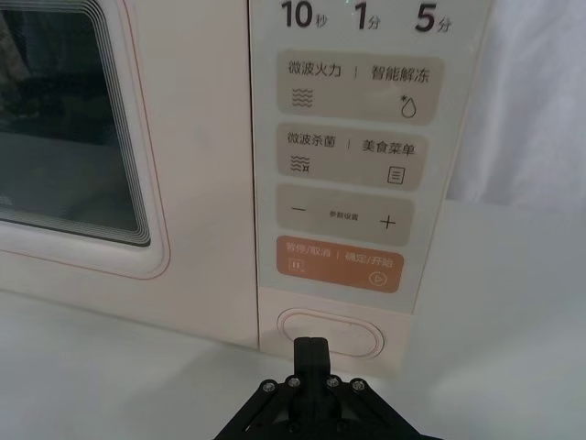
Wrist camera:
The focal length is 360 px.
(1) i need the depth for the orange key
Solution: 16.8 cm
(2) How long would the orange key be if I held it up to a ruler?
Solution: 5.8 cm
